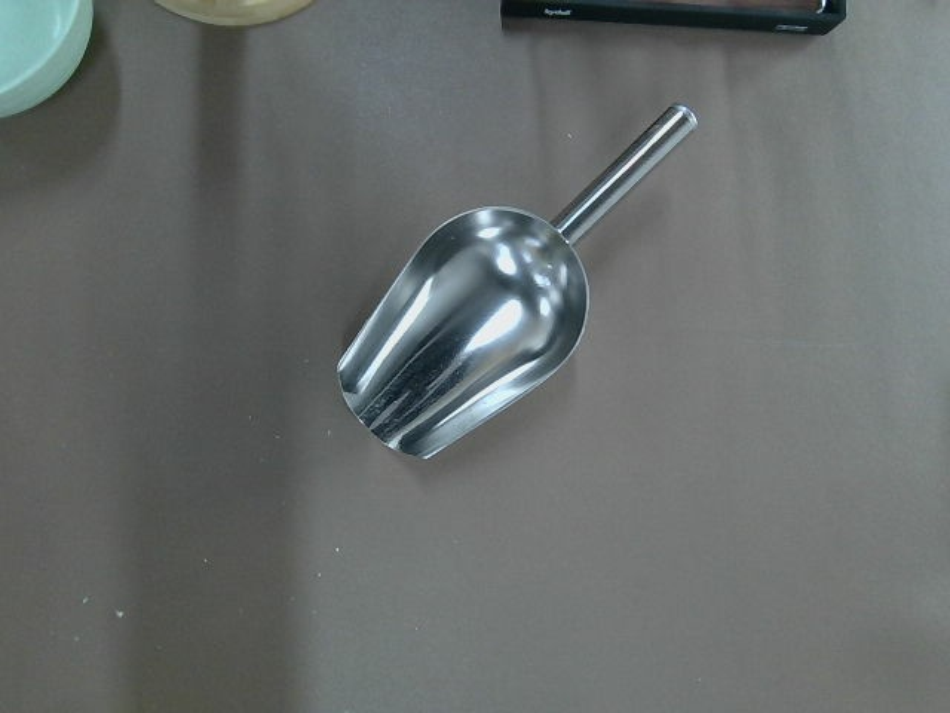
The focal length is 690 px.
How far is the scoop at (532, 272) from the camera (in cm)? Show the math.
Actual size ~ 8.7 cm
Opposite edges: (461, 214), (587, 317)
Size in the image = sqrt((587 - 461)**2 + (317 - 214)**2) = 163 px
Distance from the camera = focal length * actual size / size in the image = 690 * 8.7 / 163 = 36.8 cm
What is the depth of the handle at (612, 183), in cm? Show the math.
Actual size ~ 9.3 cm
Opposite edges: (561, 233), (690, 108)
Size in the image = sqrt((690 - 561)**2 + (233 - 108)**2) = 180 px
Distance from the camera = focal length * actual size / size in the image = 690 * 9.3 / 180 = 35.7 cm
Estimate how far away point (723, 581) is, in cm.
39.7
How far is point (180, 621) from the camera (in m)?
0.366
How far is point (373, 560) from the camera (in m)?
0.379
